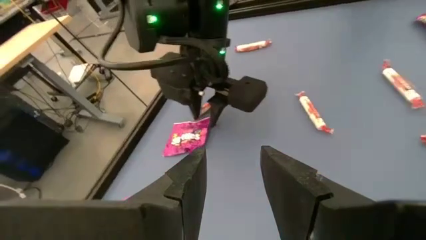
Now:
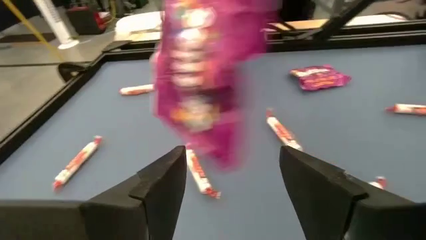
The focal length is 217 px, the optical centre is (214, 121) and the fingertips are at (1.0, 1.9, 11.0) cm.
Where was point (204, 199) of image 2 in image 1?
[319, 135]
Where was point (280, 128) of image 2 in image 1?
[397, 78]
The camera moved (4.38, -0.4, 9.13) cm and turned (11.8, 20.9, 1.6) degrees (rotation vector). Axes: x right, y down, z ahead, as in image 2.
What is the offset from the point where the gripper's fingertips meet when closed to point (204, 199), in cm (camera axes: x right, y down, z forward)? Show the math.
Match in image 1: (319, 135)
Lens distortion: small
Corrected for the turn = (319, 135) rotated by (-11.8, -20.9, -1.6) degrees = (235, 176)
Shift in x = 235 - 204 = 31 px
Pixels from centre = 235 - 214 = 21 px
Depth = (focal length * move right - pixels from centre * move ahead) / shift = (217 * 4.38 - 21 * 9.13) / 31 = (950.46 - 191.73) / 31 = 758.73 / 31 = 24.5 cm
Right of the camera = (x - centre x) * depth / focal length = (204 - 214) * 24.5 / 217 = -1.1 cm
Down from the camera = (y - centre y) * depth / focal length = (199 - 121) * 24.5 / 217 = 8.8 cm
Offset = (right, down, depth) - fingertips = (-1.1, 8.8, 24.5) - (1.0, 1.9, 11.0) = (-2.1, 6.9, 13.5) cm
Between the fingers? no
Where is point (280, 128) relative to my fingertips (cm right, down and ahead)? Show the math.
Match in image 1: (397, 78)
Lens distortion: small
Corrected for the turn = (397, 78) rotated by (-11.8, -20.9, -1.6) degrees = (287, 124)
Shift in x = 287 - 280 = 7 px, too small to triangulate
Estimated depth: about 28.4 cm
Right of the camera = (x - centre x) * depth / focal length = (280 - 214) * 28.4 / 217 = 8.6 cm
Down from the camera = (y - centre y) * depth / focal length = (128 - 121) * 28.4 / 217 = 0.9 cm
Offset = (right, down, depth) - fingertips = (8.6, 0.9, 28.4) - (1.0, 1.9, 11.0) = (7.6, -1.0, 17.4) cm
Between the fingers? no
